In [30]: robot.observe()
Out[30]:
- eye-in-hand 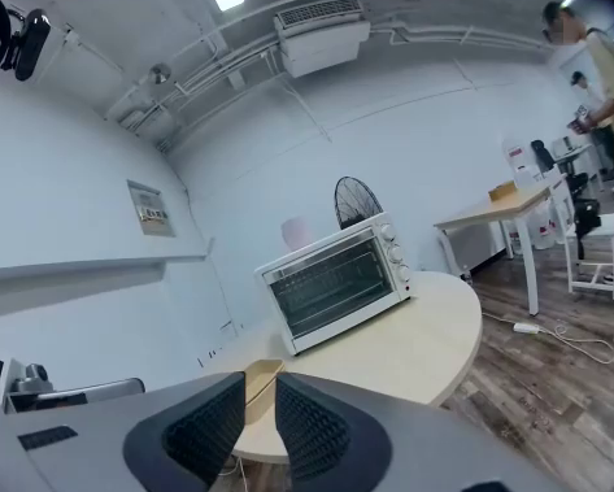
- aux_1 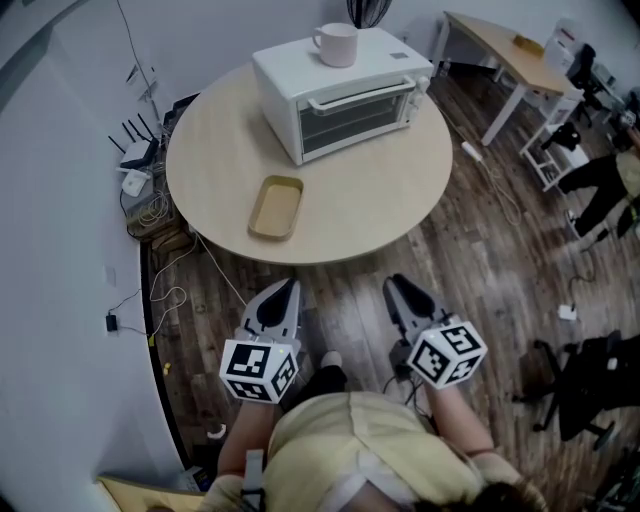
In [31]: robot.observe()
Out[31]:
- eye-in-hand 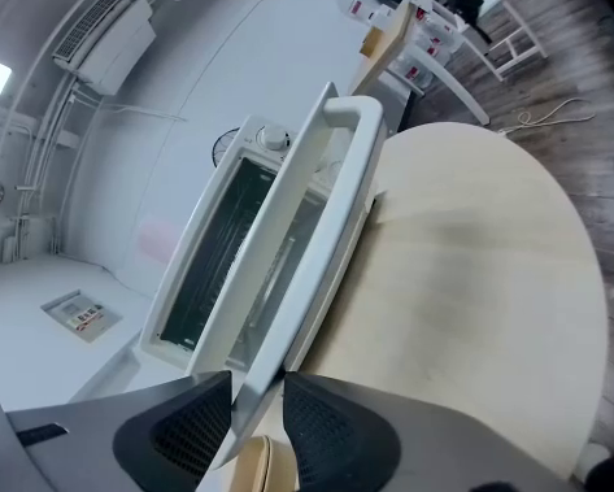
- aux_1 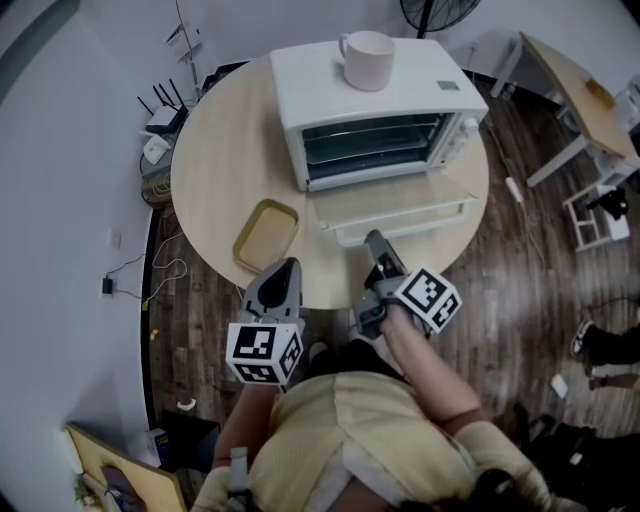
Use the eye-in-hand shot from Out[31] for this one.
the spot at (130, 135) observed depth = 1.37 m
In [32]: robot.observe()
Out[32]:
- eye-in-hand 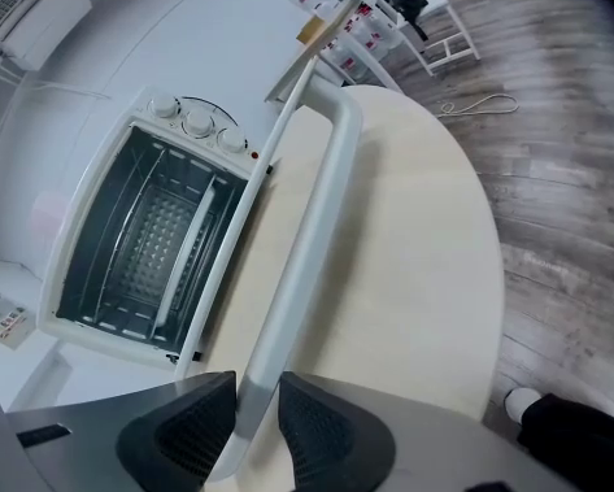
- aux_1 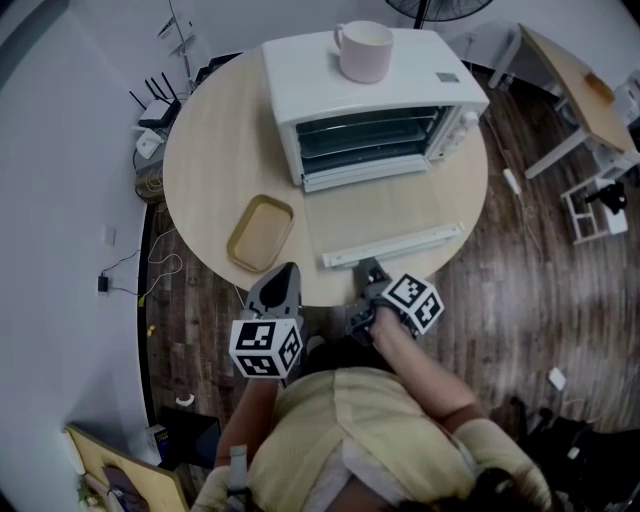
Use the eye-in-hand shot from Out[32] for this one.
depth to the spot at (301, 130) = 0.34 m
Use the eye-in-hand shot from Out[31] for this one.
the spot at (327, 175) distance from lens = 0.32 m
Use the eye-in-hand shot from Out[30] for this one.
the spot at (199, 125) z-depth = 2.07 m
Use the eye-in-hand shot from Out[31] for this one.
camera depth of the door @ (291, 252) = 0.50 m
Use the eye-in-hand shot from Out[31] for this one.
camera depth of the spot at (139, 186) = 1.45 m
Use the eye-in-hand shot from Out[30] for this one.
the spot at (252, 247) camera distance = 2.05 m
